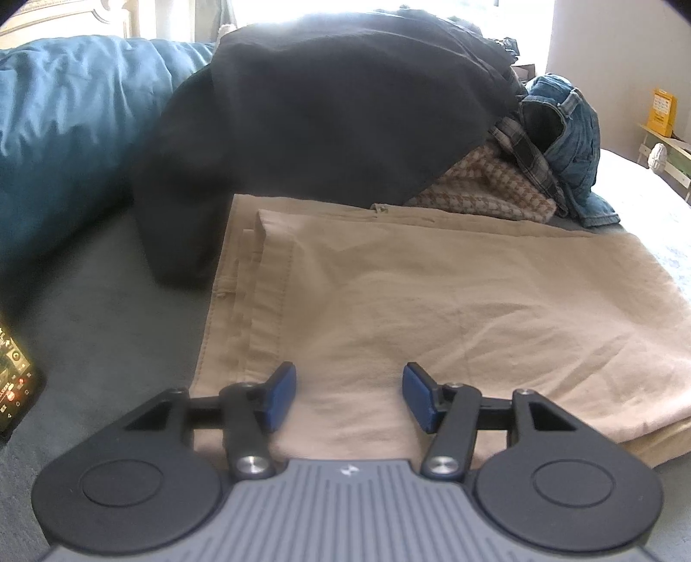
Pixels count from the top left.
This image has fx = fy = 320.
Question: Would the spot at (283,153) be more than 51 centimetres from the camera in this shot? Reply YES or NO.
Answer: NO

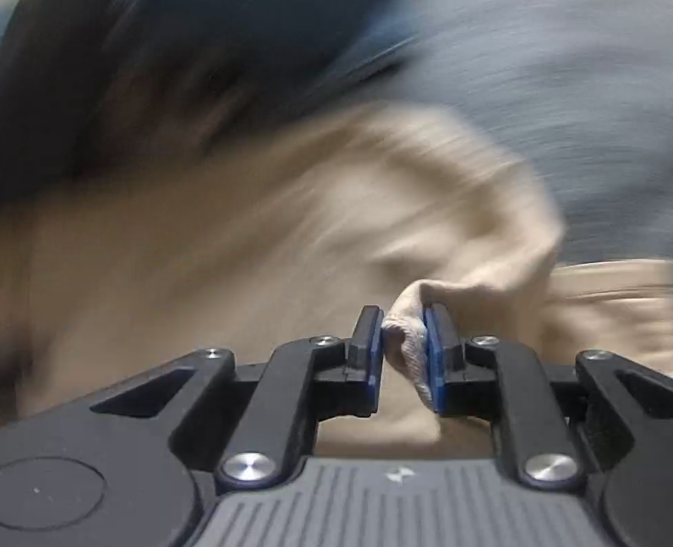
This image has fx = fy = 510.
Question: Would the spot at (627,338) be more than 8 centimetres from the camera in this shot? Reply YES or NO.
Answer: YES

